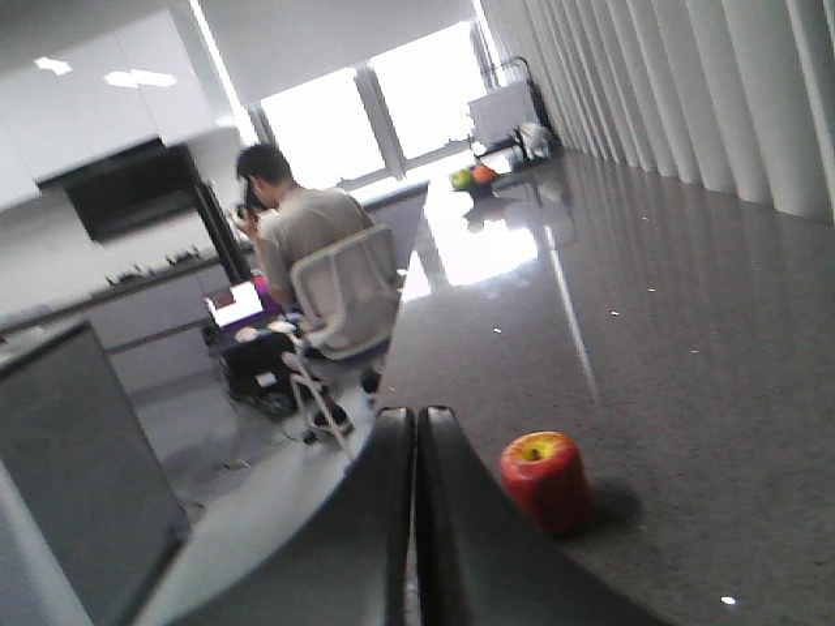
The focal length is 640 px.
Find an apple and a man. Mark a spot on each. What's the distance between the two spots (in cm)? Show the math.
Apple: at (540, 463), depth ≈ 47.4 cm
Man: at (308, 221), depth ≈ 235.6 cm
Difference across the image ≈ 62.2 cm
Depth difference = 235.6 − 47.4 = 188.2 cm
Distance = √(difference across the image² + depth difference²) = √(62.2² + 188.2²) = 198.2 cm
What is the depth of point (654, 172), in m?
1.704
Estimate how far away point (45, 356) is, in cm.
200.5
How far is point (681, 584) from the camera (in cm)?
40.9
